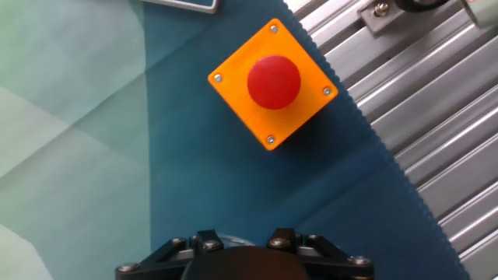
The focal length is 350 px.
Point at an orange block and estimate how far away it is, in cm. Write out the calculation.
Location: (274, 100)
Opposite edges: (240, 47), (304, 121)
Span in pixels = sqrt((304 - 240)**2 + (121 - 47)**2) = 98 px
Physical span ~ 7.7 cm
Distance from the camera = focal length * physical span / span in pixels = 350 * 7.7 / 98 = 27.5 cm
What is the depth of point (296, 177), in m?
0.341
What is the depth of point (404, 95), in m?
0.338
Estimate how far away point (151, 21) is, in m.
0.337
